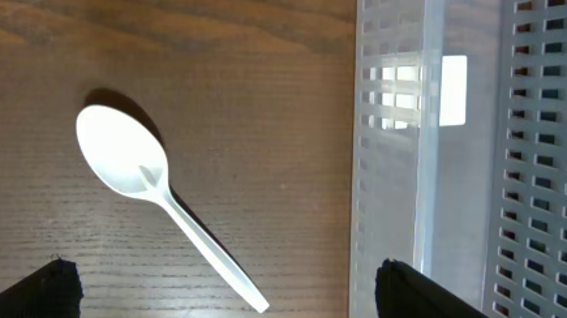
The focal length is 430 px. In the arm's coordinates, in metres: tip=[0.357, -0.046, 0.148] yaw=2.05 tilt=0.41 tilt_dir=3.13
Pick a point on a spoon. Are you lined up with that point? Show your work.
Spoon: pixel (123, 151)
Going straight down, the gripper lands at: (168, 166)
Gap right in the picture ≈ -0.026 m
Gap up in the picture ≈ 0.009 m
Picture right, in the arm's axes = (cos(yaw), sin(yaw)) = (cos(2.05), sin(2.05)) = (-0.461, 0.887)
Picture up, in the arm's axes = (-sin(yaw), cos(yaw)) = (-0.887, -0.461)
Move = gap right × picture right + gap up × picture up = -0.026 × (-0.461, 0.887) + 0.009 × (-0.887, -0.461) = (0.004, -0.027) m
Goal = tip + move = (0.357, -0.046) + (0.004, -0.027) = (0.361, -0.073) m
Length of the move = √(0.004² + (-0.027)²) = 0.027 m
Lined up (within 0.02 m)? 0.027 ≥ 0.02, so no
